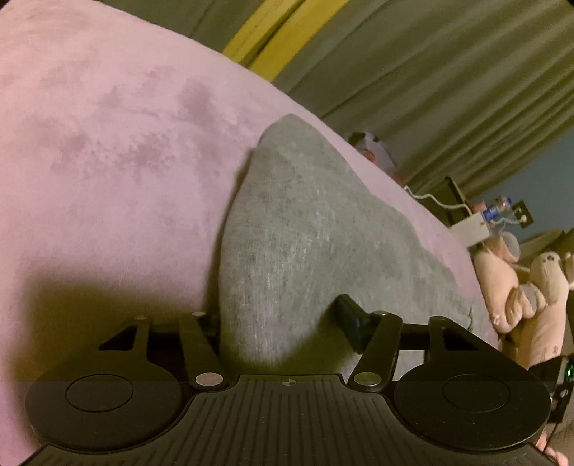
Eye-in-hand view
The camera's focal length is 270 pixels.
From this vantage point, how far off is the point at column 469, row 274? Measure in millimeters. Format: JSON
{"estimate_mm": 539}
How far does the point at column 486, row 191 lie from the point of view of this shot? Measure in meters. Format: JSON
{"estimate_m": 1.397}
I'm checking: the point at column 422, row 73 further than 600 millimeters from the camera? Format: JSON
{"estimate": true}
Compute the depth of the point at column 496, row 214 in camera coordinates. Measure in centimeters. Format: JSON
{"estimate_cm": 106.4}
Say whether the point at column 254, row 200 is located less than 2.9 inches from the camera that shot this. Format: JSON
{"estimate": false}
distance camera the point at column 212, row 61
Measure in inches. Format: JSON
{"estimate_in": 9.4}
